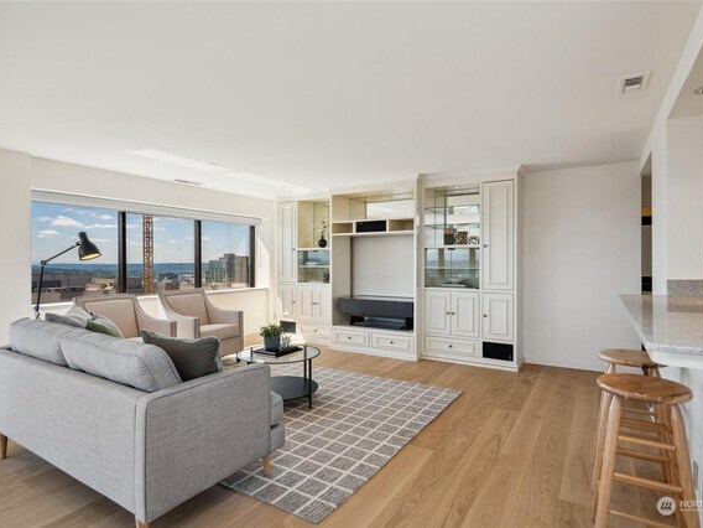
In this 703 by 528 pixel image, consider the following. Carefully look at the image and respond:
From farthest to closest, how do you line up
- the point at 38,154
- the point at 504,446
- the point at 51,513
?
1. the point at 38,154
2. the point at 504,446
3. the point at 51,513

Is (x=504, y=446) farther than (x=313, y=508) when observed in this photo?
Yes

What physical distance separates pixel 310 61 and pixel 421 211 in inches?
129

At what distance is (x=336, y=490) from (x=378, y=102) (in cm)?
247

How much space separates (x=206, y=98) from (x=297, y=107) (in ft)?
2.04

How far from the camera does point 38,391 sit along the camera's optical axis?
2.21 meters

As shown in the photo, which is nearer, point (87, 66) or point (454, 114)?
point (87, 66)

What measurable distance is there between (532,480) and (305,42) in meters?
2.78

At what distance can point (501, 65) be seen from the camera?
221 cm

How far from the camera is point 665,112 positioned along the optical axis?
2.63 metres

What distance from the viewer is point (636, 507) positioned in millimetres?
2106

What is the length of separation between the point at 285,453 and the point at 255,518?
66 cm

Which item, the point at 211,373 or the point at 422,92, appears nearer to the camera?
the point at 211,373

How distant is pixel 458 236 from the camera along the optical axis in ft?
16.9

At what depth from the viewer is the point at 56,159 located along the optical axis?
4.26 m

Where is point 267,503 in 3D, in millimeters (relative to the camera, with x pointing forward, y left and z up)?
(2115, 448, -1285)

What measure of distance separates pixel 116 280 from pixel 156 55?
3.78 m

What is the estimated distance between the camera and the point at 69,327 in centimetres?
242

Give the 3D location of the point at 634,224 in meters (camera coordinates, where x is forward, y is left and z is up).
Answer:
(4.42, -3.19, 0.44)

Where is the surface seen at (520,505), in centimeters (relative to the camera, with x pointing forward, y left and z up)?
(213, -91, -130)

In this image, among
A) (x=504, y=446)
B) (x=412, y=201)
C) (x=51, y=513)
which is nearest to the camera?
(x=51, y=513)

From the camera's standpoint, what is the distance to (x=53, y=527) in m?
1.92

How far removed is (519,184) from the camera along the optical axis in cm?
474
